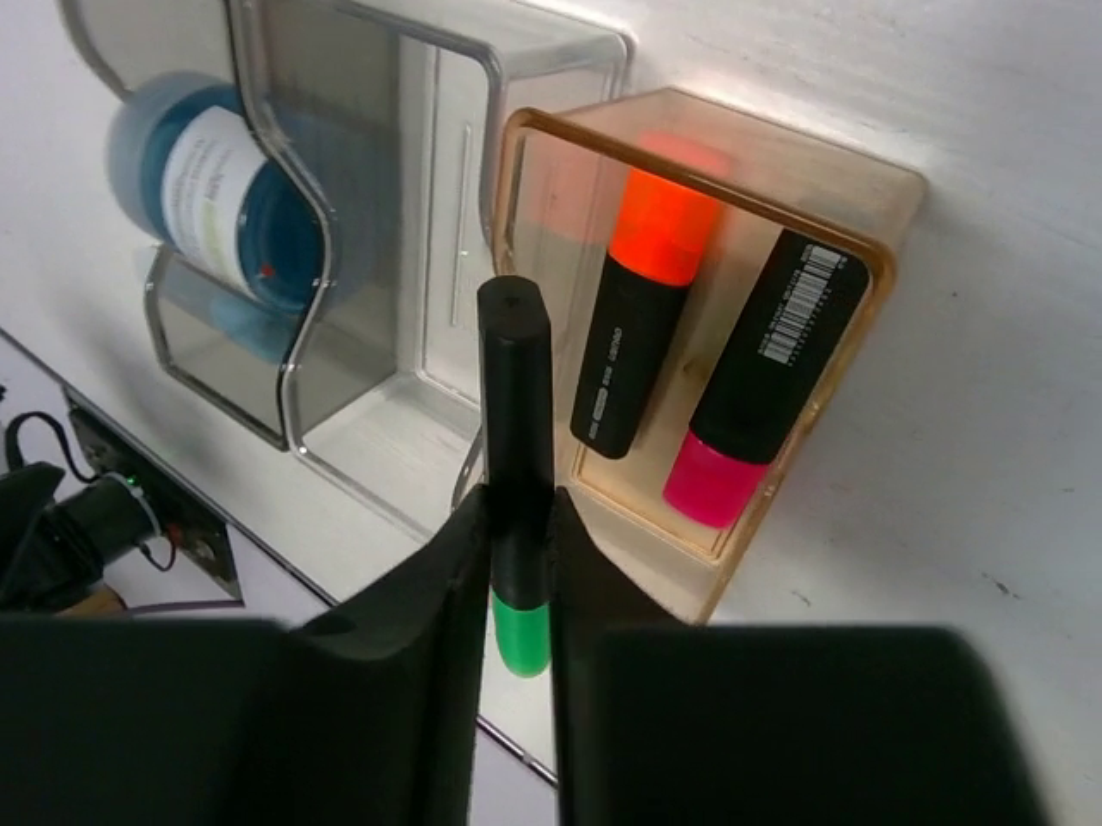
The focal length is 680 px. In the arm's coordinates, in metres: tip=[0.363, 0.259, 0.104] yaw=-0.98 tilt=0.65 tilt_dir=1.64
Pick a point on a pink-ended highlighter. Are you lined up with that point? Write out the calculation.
Pink-ended highlighter: at (758, 388)
Where the gripper would land if it went straight down: (522, 498)
Offset right in the image ≈ 0.028 m
Offset up in the image ≈ 0.003 m
Image right, in the arm's axes = (cos(yaw), sin(yaw)) = (cos(-0.98), sin(-0.98)) = (0.557, -0.830)
Image up, in the arm's axes = (-sin(yaw), cos(yaw)) = (0.830, 0.557)
Move = offset right × image right + offset up × image up = 0.028 × (0.557, -0.830) + 0.003 × (0.830, 0.557) = (0.018, -0.022) m
Goal = tip + move = (0.363, 0.259) + (0.018, -0.022) = (0.381, 0.237) m
Length of the move = √(0.018² + (-0.022)²) = 0.028 m
Lined up (within 0.02 m)? 0.028 ≥ 0.02, so no
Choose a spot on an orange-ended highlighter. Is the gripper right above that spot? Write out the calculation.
Orange-ended highlighter: at (641, 310)
Where the gripper would land if it went straight down: (522, 498)
Offset right in the image ≈ -0.009 m (measured parallel to the ground, though from here the point appears right of the landing spot)
Offset up in the image ≈ 0.017 m
Image right, in the arm's axes = (cos(yaw), sin(yaw)) = (cos(-0.98), sin(-0.98)) = (0.557, -0.830)
Image up, in the arm's axes = (-sin(yaw), cos(yaw)) = (0.830, 0.557)
Move = offset right × image right + offset up × image up = -0.009 × (0.557, -0.830) + 0.017 × (0.830, 0.557) = (0.009, 0.017) m
Goal = tip + move = (0.363, 0.259) + (0.009, 0.017) = (0.372, 0.276) m
Length of the move = √(0.009² + 0.017²) = 0.019 m
Lined up (within 0.02 m)? 0.019 < 0.02, so yes
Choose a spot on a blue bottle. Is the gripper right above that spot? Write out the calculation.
Blue bottle: at (207, 181)
Where the gripper would land if it went straight down: (522, 498)
Offset right in the image ≈ -0.133 m
Offset up in the image ≈ 0.046 m
Image right, in the arm's axes = (cos(yaw), sin(yaw)) = (cos(-0.98), sin(-0.98)) = (0.557, -0.830)
Image up, in the arm's axes = (-sin(yaw), cos(yaw)) = (0.830, 0.557)
Move = offset right × image right + offset up × image up = -0.133 × (0.557, -0.830) + 0.046 × (0.830, 0.557) = (-0.036, 0.136) m
Goal = tip + move = (0.363, 0.259) + (-0.036, 0.136) = (0.327, 0.395) m
Length of the move = √((-0.036)² + 0.136²) = 0.141 m
Lined up (within 0.02 m)? 0.141 ≥ 0.02, so no
